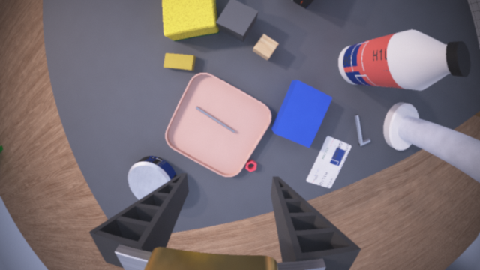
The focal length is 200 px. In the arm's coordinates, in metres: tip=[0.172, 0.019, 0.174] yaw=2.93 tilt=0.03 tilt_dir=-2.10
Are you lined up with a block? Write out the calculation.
Block: at (301, 113)
Spot straight below the gripper: (235, 135)
Error right in the image ~ 0.091 m
Error up in the image ~ 0.041 m
Image right, in the arm's axes = (cos(yaw), sin(yaw)) = (cos(2.93), sin(2.93)) = (-0.978, 0.210)
Image up, in the arm's axes = (-sin(yaw), cos(yaw)) = (-0.210, -0.978)
Move = error right * image right + error up * image up = 0.091 * (-0.978, 0.210) + 0.041 * (-0.210, -0.978) = (-0.098, -0.021) m
Target = tip + move = (0.172, 0.019) + (-0.098, -0.021) = (0.074, -0.002) m
Distance to move = sqrt((-0.098)**2 + (-0.021)**2) = 0.100 m
Lined up (within 0.02 m)? 0.100 >= 0.02, so no
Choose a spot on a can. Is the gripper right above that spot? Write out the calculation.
Can: at (149, 175)
Spot straight below the gripper: (235, 135)
Error right in the image ~ -0.134 m
Error up in the image ~ -0.060 m
Image right, in the arm's axes = (cos(yaw), sin(yaw)) = (cos(2.93), sin(2.93)) = (-0.978, 0.210)
Image up, in the arm's axes = (-sin(yaw), cos(yaw)) = (-0.210, -0.978)
Move = error right * image right + error up * image up = -0.134 * (-0.978, 0.210) + (-0.060) * (-0.210, -0.978) = (0.144, 0.031) m
Target = tip + move = (0.172, 0.019) + (0.144, 0.031) = (0.316, 0.050) m
Distance to move = sqrt(0.144**2 + 0.031**2) = 0.147 m
Lined up (within 0.02 m)? 0.147 >= 0.02, so no
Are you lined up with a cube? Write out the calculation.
Cube: at (265, 46)
Spot straight below the gripper: (235, 135)
Error right in the image ~ 0.039 m
Error up in the image ~ 0.130 m
Image right, in the arm's axes = (cos(yaw), sin(yaw)) = (cos(2.93), sin(2.93)) = (-0.978, 0.210)
Image up, in the arm's axes = (-sin(yaw), cos(yaw)) = (-0.210, -0.978)
Move = error right * image right + error up * image up = 0.039 * (-0.978, 0.210) + 0.130 * (-0.210, -0.978) = (-0.065, -0.119) m
Target = tip + move = (0.172, 0.019) + (-0.065, -0.119) = (0.107, -0.100) m
Distance to move = sqrt((-0.065)**2 + (-0.119)**2) = 0.136 m
Lined up (within 0.02 m)? 0.136 >= 0.02, so no
